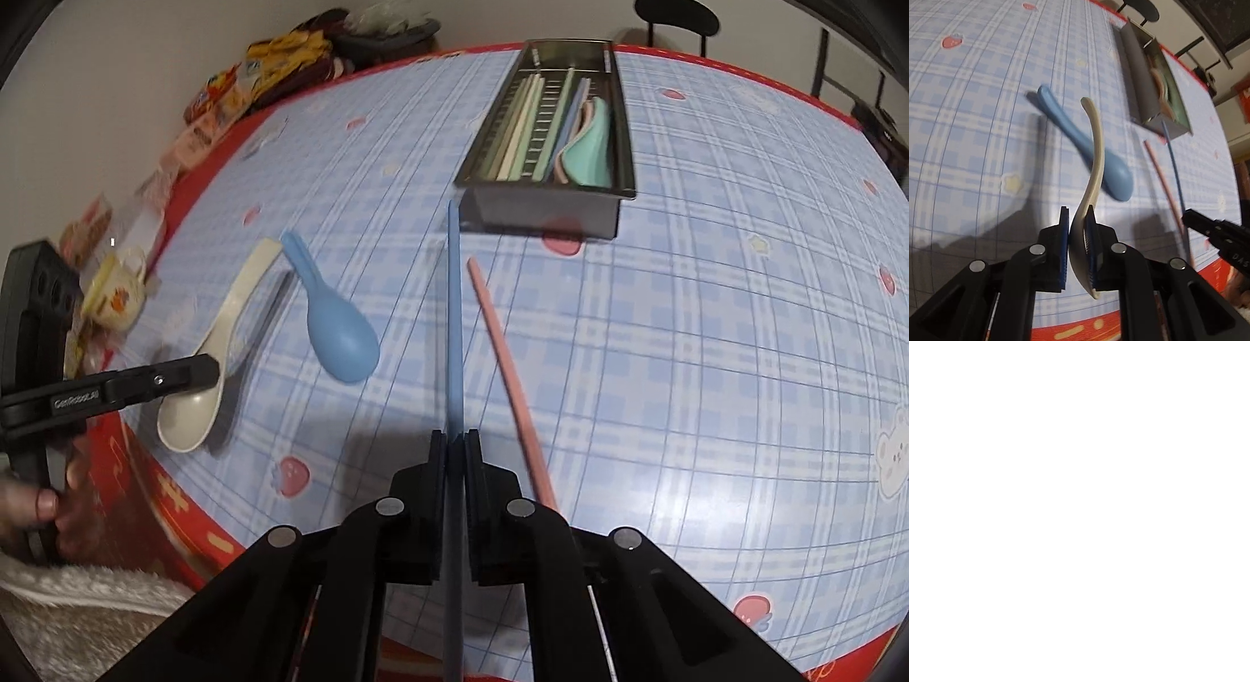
Estimate depth: the cream ceramic spoon at (1099, 152). In cm, please. Format: JSON
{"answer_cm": 13.8}
Who is nearer to the camera, point (1095, 260) or point (1057, 142)? Format: JSON
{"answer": "point (1095, 260)"}
How much larger is the depth of point (1228, 103) than that of point (1185, 202)? In cm, please. Format: JSON
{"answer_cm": 118.1}
Looking at this photo, what's the depth of point (1019, 65)? In cm, please. Format: JSON
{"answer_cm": 18.3}
What's the depth to point (1087, 213)? In cm, please. Format: JSON
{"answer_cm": 11.2}
